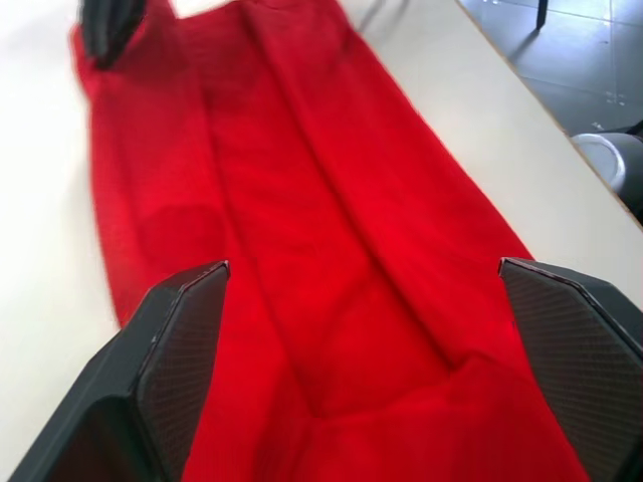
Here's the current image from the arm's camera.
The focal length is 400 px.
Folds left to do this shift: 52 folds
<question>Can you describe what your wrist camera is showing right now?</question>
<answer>A bright red piece of fabric with a few long folds lies across a pale, smooth tabletop. My two dark gripper fingers reach in from the left and right edges, and another black object touches the far end of the fabric. Past the table's edge, a grey tiled floor is visible.</answer>
<question>Checking: how far is the cloth at [332, 252] from pixel [596, 374]? Reply in plain English.</question>
<answer>~13.6 centimetres</answer>
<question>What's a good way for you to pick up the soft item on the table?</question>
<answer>Pinch a raised fold and lift gently.</answer>
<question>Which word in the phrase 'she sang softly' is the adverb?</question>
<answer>Softly.</answer>
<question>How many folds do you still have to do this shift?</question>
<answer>I still have 52 folds to do this shift.</answer>
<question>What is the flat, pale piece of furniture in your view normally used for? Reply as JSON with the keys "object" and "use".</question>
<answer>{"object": "table", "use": "holding things at a convenient height for working"}</answer>
<question>So how far away from us is the cloth at [332, 252] in this picture? Reply in plain English.</question>
<answer>Roughly 19.5 centimetres.</answer>
<question>Along the viewing direction, how far away is pixel [290, 341]? Reply in plain English.</question>
<answer>Close to 16.7 centimetres.</answer>
